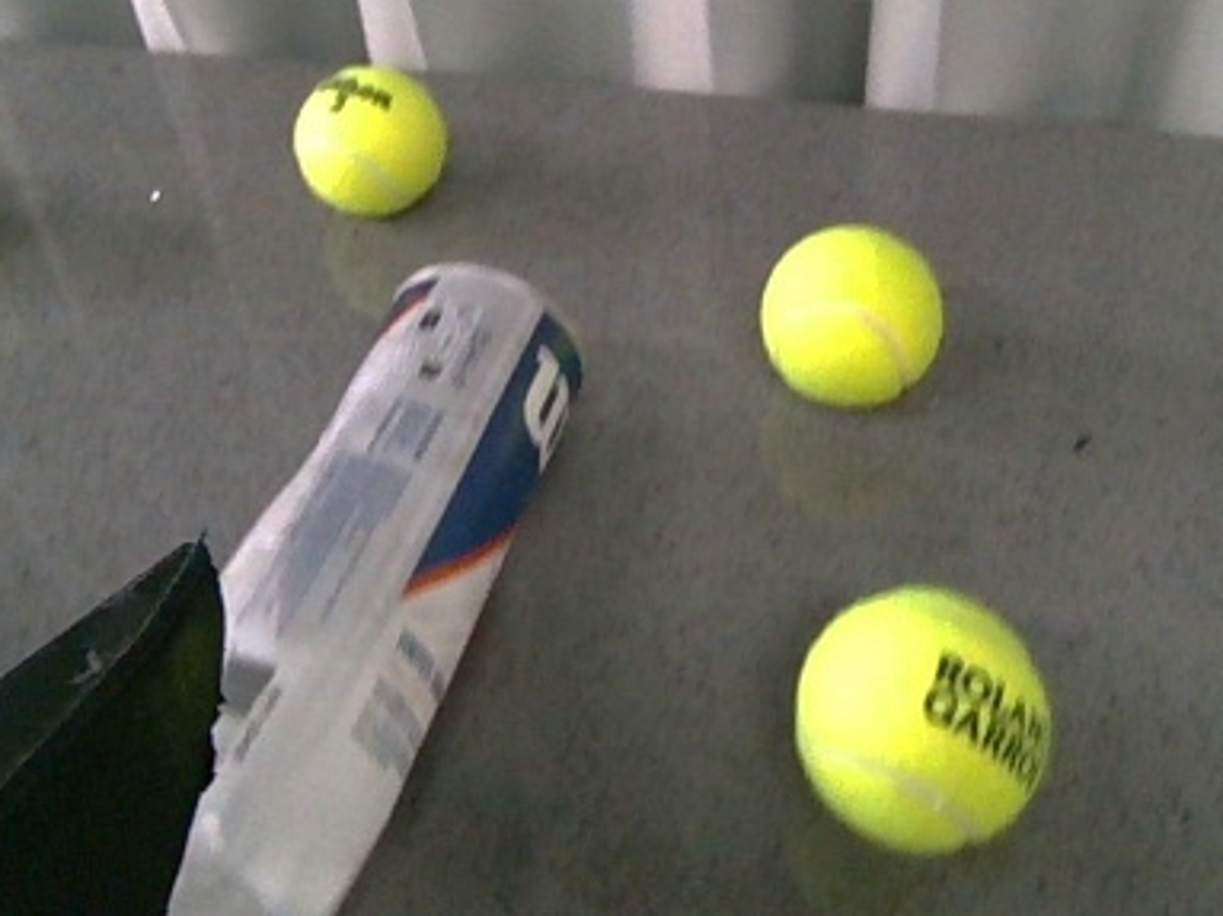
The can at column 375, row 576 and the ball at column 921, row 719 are 152 mm apart.
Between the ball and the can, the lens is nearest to the ball.
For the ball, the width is 67 mm.
